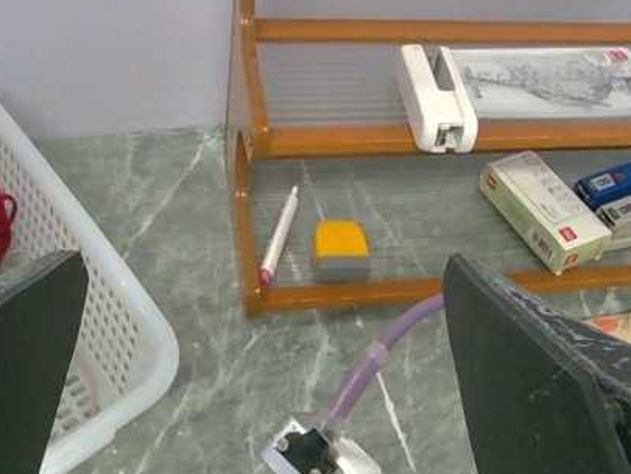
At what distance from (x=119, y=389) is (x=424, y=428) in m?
0.223

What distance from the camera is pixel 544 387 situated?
0.095m

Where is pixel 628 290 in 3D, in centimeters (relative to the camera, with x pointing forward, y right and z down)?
(61.2, 27.8, 4.7)

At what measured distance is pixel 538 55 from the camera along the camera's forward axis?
1.814ft

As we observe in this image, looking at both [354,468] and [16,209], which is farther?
[16,209]

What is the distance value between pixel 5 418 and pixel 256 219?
1.605 feet

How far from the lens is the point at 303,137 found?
0.452 meters

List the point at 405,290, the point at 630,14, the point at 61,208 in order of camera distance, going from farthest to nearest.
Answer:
1. the point at 630,14
2. the point at 405,290
3. the point at 61,208

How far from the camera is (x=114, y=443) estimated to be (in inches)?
18.51

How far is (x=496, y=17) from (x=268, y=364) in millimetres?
410

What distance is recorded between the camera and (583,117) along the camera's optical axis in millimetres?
516

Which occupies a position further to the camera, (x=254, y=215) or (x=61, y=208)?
(x=254, y=215)

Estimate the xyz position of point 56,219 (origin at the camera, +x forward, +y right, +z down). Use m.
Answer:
(0.469, -0.183, -0.013)

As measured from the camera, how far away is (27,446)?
120 mm

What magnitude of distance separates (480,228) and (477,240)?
0.052 ft

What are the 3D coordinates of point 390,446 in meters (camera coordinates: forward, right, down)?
(0.498, 0.053, 0.150)

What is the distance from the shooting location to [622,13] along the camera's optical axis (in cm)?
71.9

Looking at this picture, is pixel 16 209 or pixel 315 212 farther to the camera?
pixel 315 212

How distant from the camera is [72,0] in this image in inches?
21.05

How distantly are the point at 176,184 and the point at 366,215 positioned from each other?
7.05 inches

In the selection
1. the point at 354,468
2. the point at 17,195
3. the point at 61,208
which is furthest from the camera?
the point at 17,195

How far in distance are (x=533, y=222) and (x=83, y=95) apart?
42.2 centimetres

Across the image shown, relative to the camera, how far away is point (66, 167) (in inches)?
24.24
